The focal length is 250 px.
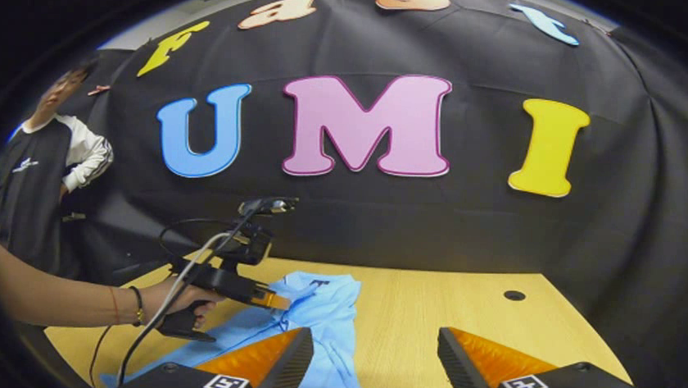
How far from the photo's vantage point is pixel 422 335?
0.36 m

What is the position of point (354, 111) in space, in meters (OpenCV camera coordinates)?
(0.016, -0.205, 0.510)

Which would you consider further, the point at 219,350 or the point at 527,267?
the point at 527,267

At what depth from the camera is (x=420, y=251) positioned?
0.60m

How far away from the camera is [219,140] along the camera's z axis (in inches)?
22.93

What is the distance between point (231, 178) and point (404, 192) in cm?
45.5

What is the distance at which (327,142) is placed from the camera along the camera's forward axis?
1.779 feet

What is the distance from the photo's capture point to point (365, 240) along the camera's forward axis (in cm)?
62.6

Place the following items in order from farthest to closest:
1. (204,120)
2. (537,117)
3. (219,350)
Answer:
(204,120)
(537,117)
(219,350)

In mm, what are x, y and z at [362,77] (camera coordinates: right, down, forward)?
(28, -293, 477)

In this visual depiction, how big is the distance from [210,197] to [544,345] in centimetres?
92.7

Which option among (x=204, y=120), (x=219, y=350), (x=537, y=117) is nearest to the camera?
(x=219, y=350)

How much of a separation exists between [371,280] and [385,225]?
164 mm

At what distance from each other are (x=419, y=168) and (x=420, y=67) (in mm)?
268

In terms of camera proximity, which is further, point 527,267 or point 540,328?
point 527,267

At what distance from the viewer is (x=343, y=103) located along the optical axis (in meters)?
0.51

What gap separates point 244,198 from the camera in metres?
0.65

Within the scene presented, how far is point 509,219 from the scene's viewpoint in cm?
51.4

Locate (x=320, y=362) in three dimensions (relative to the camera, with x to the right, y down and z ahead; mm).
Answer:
(-46, 282, 292)

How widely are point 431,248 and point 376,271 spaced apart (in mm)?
164

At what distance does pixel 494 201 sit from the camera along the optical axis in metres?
0.51

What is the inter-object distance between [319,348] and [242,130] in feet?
1.86
